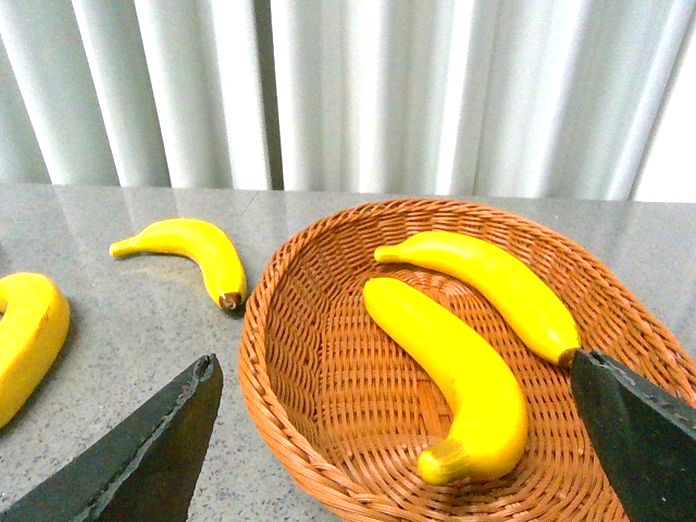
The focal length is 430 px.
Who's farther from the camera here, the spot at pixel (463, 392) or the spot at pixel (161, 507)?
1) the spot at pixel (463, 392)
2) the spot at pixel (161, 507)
1

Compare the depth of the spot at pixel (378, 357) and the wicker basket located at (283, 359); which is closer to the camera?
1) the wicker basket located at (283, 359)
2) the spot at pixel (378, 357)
1

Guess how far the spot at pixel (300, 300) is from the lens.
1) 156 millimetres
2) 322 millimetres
2

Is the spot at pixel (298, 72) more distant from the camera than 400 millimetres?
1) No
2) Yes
2

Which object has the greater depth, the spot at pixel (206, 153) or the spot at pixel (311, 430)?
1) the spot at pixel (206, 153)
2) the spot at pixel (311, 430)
1

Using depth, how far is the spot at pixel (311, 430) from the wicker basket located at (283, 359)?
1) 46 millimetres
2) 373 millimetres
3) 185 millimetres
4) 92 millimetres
1

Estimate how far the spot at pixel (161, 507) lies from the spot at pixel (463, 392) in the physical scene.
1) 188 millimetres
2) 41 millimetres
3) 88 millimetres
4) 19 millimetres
1

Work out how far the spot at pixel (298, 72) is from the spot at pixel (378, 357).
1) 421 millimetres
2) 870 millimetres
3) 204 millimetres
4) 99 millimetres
1

